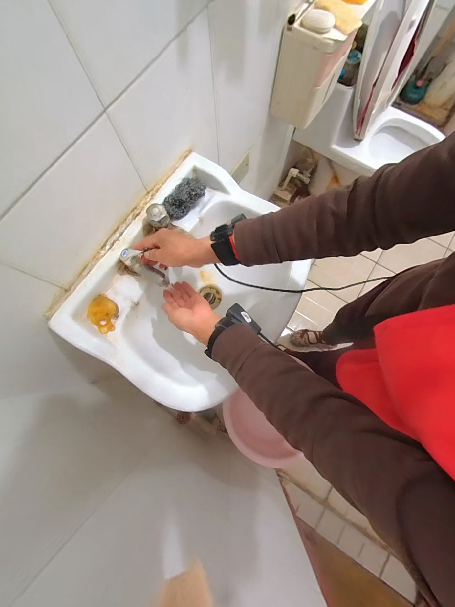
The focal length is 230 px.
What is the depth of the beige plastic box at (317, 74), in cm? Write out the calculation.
Endpoints: (312, 3), (269, 112)
True size ≈ 33.9 cm
Apparent size = √((312 − 269)² + (112 − 3)²) = 117 px
Distance from the camera = focal length × true size ÷ apparent size = 230 × 33.9 ÷ 117 = 66.6 cm
